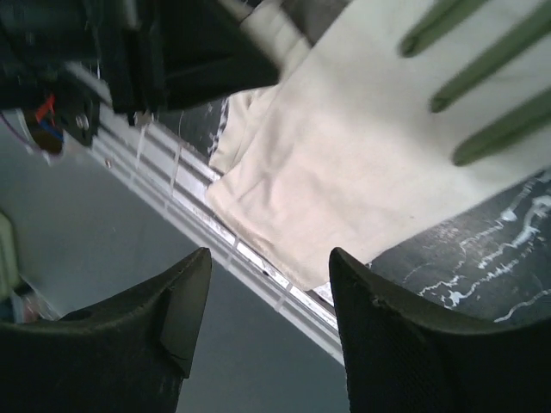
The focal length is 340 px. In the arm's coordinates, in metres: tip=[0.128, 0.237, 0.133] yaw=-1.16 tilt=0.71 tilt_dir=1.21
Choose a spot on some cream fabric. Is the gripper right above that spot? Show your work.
Cream fabric: at (345, 167)
Going straight down, the gripper lands at: (353, 189)
Gap right in the picture ≈ -0.007 m
Gap up in the picture ≈ 0.014 m
Picture right, in the arm's axes = (cos(yaw), sin(yaw)) = (cos(-1.16), sin(-1.16)) = (0.399, -0.917)
Picture up, in the arm's axes = (-sin(yaw), cos(yaw)) = (0.917, 0.399)
Move = gap right · picture right + gap up · picture up = -0.007 · (0.399, -0.917) + 0.014 · (0.917, 0.399) = (0.010, 0.012) m
Target = tip + move = (0.128, 0.237) + (0.010, 0.012) = (0.138, 0.249) m
Length of the move = √(0.010² + 0.012²) = 0.016 m
Lined up (within 0.02 m)? 0.016 < 0.02, so yes
